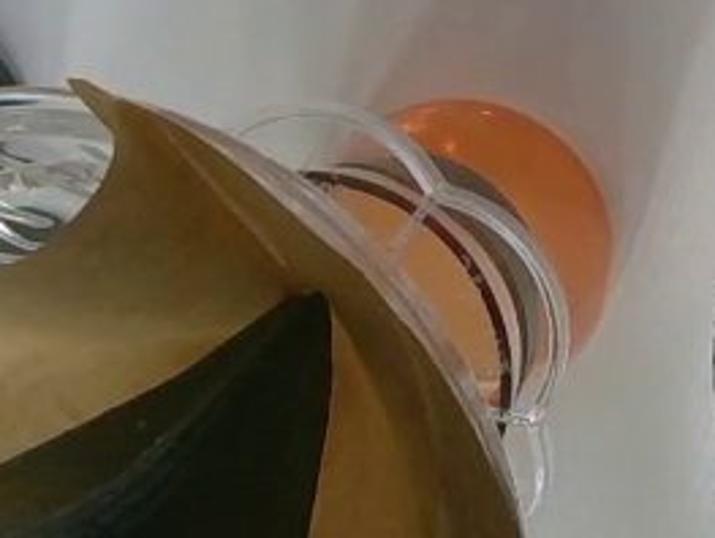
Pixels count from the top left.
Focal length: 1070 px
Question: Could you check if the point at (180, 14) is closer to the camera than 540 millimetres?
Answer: yes

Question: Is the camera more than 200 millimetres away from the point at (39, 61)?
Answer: yes

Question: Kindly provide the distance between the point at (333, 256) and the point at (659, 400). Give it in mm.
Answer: 204 millimetres

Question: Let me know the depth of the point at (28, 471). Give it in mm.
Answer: 93 millimetres

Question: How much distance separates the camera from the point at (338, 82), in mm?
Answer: 318 millimetres

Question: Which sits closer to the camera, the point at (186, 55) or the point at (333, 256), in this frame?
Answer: the point at (333, 256)

